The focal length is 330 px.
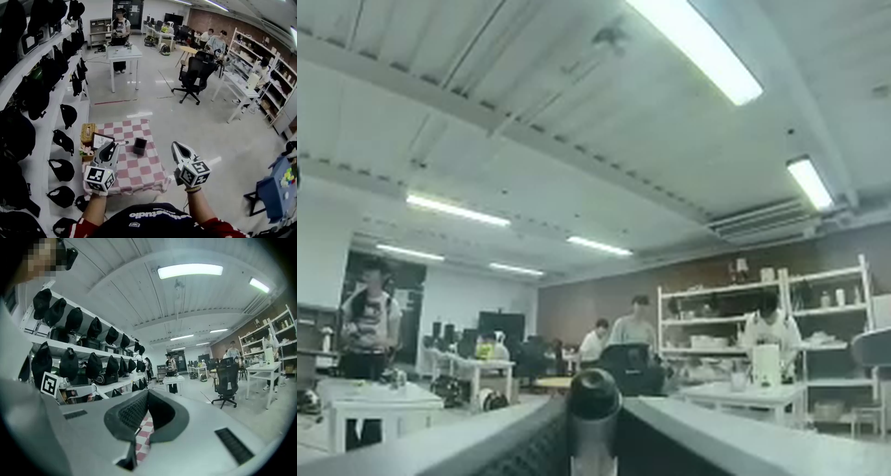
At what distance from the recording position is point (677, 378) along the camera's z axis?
14.414 feet

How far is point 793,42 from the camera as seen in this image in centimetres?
171.7

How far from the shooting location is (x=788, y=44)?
173.8 centimetres

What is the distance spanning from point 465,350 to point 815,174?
16.354 ft

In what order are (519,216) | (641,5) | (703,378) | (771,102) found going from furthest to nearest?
(519,216) → (703,378) → (771,102) → (641,5)

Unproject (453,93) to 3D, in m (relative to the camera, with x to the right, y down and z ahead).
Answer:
(-1.050, -1.093, 2.256)

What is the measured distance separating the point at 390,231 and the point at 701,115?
444.3 centimetres

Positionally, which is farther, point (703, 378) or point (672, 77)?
point (703, 378)

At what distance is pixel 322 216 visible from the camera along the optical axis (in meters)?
3.565

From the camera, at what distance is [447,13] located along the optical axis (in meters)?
1.631

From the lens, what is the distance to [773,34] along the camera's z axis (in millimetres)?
1477

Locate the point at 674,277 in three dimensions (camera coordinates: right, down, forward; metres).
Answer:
(1.336, 0.649, 5.332)

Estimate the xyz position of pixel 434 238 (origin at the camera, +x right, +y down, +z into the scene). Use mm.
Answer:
(-2482, -2, 4819)

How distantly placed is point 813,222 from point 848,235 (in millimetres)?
536

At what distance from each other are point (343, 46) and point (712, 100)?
266.0 centimetres

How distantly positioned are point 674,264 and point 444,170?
12.457ft

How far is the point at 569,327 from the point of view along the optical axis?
18.188ft

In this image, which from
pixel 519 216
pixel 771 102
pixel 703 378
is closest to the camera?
pixel 771 102

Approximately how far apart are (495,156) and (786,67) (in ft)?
8.601

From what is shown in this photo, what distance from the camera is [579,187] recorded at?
3.809m

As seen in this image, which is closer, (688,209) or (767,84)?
(767,84)

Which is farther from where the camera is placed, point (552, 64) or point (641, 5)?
point (552, 64)

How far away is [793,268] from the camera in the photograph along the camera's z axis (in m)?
4.134
